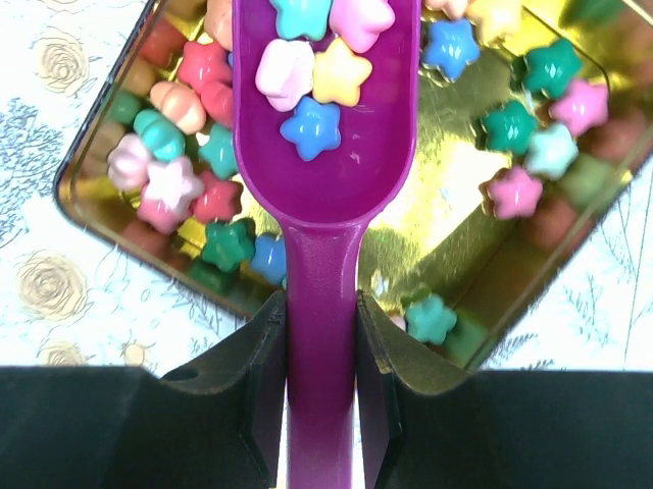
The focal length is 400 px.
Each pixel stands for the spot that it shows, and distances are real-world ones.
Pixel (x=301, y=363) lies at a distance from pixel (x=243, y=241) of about 2.8 inches.
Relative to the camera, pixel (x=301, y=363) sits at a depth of 5.0 inches.
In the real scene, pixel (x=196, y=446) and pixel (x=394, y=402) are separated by 1.2 inches, point to point.
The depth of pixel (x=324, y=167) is 5.7 inches.
